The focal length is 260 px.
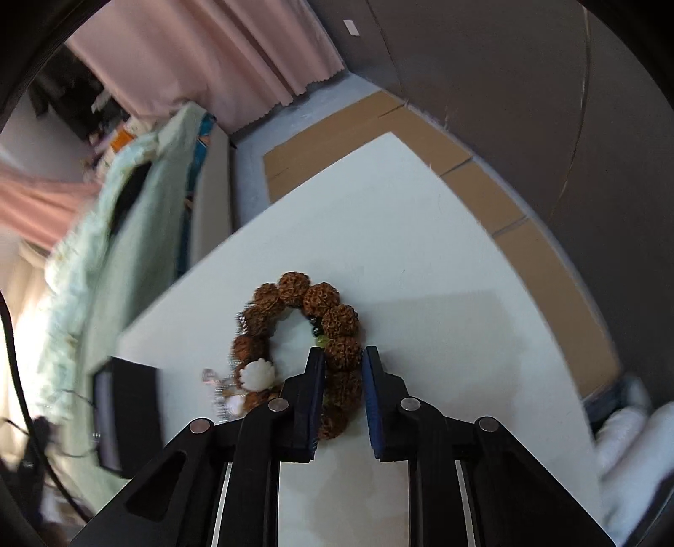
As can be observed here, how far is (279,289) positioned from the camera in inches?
5.50

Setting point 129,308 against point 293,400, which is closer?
point 293,400

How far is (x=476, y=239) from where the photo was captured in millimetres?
122

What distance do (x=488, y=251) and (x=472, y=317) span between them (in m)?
0.036

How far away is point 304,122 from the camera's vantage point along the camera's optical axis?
1.066m

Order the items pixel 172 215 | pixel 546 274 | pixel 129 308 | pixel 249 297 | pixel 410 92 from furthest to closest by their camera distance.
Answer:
pixel 410 92 → pixel 172 215 → pixel 546 274 → pixel 129 308 → pixel 249 297

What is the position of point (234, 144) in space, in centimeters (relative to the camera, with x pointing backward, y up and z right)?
(-128.6, 86.7, -63.7)

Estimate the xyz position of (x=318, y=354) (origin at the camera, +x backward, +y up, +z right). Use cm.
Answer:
(-11.1, -2.8, -1.0)

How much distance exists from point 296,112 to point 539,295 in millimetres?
1375

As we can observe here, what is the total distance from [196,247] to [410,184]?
0.589 m

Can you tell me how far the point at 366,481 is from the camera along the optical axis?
0.105m

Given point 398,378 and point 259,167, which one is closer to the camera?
point 398,378

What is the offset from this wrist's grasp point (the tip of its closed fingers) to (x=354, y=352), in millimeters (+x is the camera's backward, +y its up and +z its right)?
(12, 7, 5)

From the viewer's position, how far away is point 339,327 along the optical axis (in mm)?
123

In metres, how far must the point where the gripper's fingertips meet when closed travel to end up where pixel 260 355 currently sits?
0.050

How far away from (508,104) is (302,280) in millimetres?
565

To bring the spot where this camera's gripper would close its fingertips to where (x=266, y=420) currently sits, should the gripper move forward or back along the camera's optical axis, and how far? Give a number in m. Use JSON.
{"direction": "back", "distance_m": 0.060}

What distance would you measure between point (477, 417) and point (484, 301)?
0.055 m

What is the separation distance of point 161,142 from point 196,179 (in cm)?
27.0

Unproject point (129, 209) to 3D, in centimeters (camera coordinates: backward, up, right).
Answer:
(-51.1, 22.0, -58.2)

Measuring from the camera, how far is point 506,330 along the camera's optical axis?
0.102 m

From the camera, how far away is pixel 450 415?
4.00 inches

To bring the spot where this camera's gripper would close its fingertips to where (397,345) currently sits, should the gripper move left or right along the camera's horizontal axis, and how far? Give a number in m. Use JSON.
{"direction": "right", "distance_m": 0.027}

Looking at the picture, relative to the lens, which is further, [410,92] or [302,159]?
[302,159]

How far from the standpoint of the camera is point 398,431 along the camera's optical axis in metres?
0.068

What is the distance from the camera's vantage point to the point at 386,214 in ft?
0.500

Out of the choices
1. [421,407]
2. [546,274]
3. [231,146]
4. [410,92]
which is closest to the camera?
[421,407]
